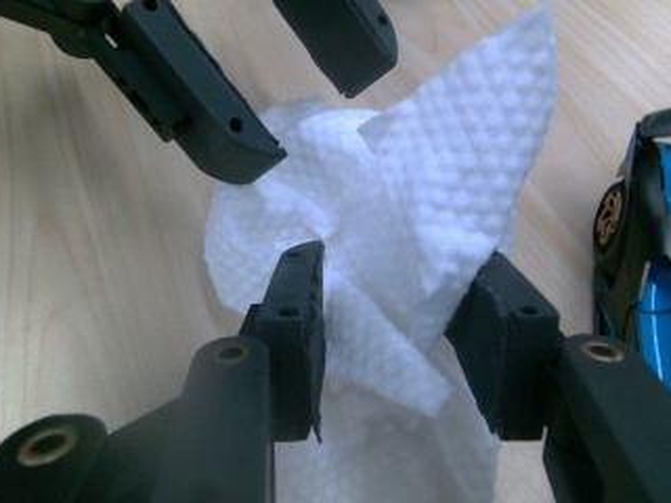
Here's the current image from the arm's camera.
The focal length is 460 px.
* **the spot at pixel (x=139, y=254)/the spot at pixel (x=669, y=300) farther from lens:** the spot at pixel (x=139, y=254)
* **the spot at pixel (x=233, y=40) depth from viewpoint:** 20.7 centimetres
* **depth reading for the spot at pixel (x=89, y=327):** 14.0 centimetres
